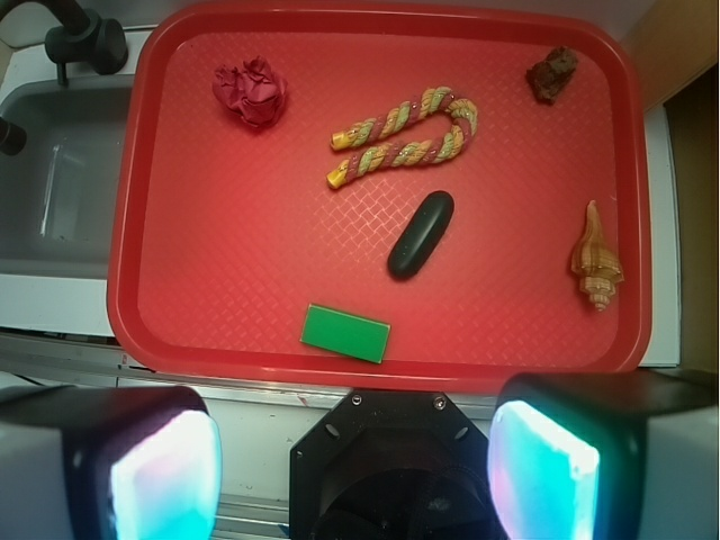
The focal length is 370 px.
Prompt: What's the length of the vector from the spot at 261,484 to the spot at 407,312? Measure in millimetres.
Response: about 175 millimeters

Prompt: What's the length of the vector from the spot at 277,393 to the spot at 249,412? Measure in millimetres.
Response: about 27 millimeters

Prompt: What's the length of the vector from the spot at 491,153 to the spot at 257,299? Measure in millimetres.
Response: about 220 millimeters

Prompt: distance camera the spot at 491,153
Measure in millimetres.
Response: about 294 millimeters

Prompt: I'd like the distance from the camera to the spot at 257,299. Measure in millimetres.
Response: about 289 millimeters

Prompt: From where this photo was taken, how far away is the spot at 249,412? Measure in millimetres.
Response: about 286 millimeters

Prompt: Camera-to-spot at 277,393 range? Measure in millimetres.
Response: about 286 millimeters

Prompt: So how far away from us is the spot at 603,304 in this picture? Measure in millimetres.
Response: about 265 millimeters

